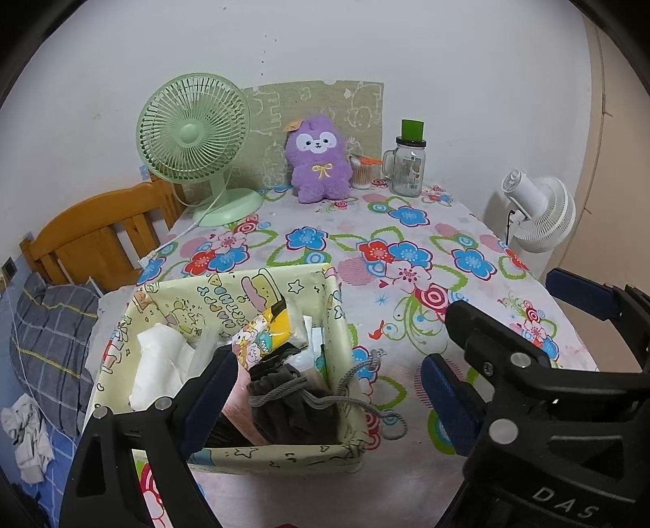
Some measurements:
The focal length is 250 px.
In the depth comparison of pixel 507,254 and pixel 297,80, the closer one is pixel 507,254.
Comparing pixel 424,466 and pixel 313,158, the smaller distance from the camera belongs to pixel 424,466.
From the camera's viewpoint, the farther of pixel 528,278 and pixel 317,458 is pixel 528,278.
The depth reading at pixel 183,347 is 20.9 centimeters.
